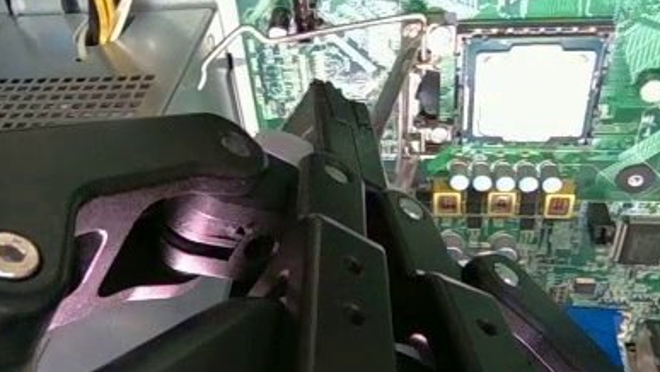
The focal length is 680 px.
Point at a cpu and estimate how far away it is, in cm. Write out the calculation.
Position in the image: (534, 91)
Opposite edges: (463, 88), (597, 88)
Apparent size = 597 - 463 = 134 px
Real size ≈ 3.9 cm
Distance = focal length · real size / apparent size = 680 · 3.9 / 134 = 19.8 cm
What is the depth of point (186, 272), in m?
0.111
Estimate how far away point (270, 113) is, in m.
0.230
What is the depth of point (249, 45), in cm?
21.4
